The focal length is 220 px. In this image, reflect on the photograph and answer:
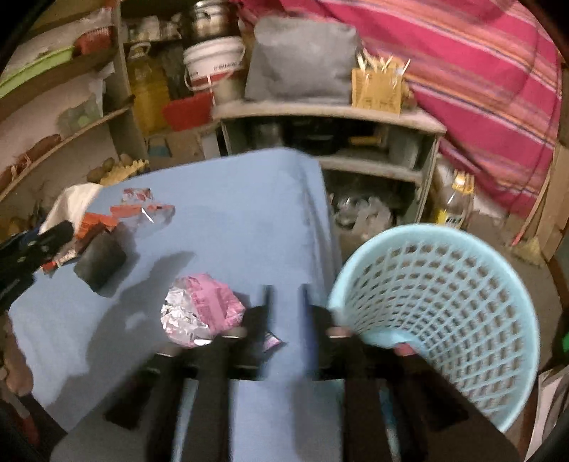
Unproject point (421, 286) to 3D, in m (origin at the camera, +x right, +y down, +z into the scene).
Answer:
(0.193, 0.075, 0.261)

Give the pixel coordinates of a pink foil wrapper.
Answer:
[203,309]

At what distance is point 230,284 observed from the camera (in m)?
0.208

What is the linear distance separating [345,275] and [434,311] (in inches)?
8.63

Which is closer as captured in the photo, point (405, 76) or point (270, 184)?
point (270, 184)

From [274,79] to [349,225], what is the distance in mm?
678

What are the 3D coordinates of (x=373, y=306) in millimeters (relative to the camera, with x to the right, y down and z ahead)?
(126, 105, 284)

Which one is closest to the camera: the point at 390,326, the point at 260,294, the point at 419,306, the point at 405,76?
the point at 260,294

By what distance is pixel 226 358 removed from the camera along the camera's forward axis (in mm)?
66

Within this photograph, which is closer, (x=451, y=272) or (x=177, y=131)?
(x=451, y=272)

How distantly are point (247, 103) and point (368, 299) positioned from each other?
875mm

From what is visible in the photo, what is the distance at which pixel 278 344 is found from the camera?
158mm

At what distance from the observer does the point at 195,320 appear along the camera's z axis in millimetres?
144

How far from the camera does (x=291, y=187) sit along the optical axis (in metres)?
0.336

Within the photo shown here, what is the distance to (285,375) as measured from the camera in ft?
0.453

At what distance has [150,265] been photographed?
238mm

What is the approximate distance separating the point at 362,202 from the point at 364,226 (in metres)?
0.110

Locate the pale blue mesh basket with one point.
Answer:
[462,284]

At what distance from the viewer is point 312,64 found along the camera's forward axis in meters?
0.543
